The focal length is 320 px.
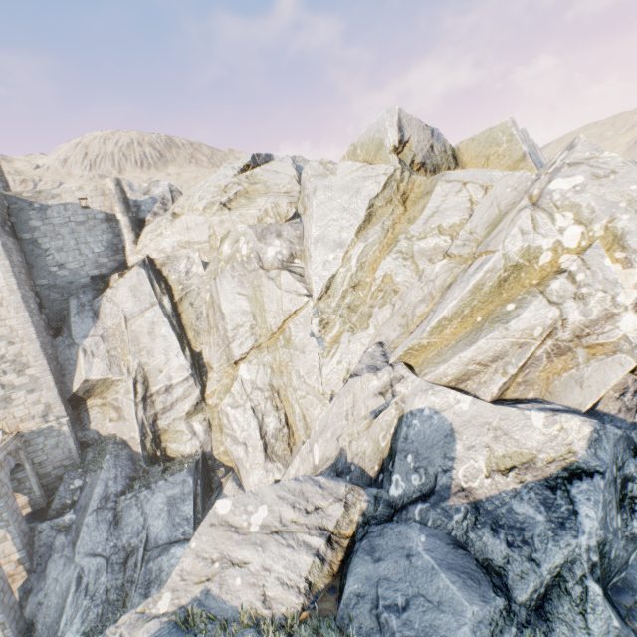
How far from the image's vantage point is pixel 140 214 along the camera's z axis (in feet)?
78.4

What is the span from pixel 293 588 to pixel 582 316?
7.88m

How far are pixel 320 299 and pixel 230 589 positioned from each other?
10.6 metres

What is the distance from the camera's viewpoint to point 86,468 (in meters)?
18.8

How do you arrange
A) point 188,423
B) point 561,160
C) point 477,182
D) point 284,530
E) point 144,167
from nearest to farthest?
point 284,530 → point 561,160 → point 477,182 → point 188,423 → point 144,167

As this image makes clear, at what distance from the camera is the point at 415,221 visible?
1387 cm

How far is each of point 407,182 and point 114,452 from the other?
22.2m

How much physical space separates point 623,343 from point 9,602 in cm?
2459

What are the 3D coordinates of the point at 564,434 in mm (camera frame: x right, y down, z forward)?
(4073, 1917, 5266)

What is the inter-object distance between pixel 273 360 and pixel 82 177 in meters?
68.4

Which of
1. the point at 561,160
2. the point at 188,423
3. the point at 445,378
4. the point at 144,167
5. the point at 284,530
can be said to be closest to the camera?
the point at 284,530

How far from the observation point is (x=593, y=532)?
13.7ft

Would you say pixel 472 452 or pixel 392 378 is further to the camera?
pixel 392 378

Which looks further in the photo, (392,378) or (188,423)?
(188,423)

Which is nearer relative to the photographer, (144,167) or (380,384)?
(380,384)

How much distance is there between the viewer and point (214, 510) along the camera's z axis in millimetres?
7250

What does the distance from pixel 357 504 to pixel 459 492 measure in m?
2.25

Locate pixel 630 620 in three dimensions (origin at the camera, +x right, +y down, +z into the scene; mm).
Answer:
(4340, 4201, 4430)

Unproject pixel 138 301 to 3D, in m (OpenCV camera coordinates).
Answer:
(-11.82, -1.15, 20.95)

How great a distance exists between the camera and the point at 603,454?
481cm

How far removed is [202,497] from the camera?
16.9m

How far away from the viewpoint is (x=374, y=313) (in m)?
13.3

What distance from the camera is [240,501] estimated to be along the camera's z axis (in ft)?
24.1
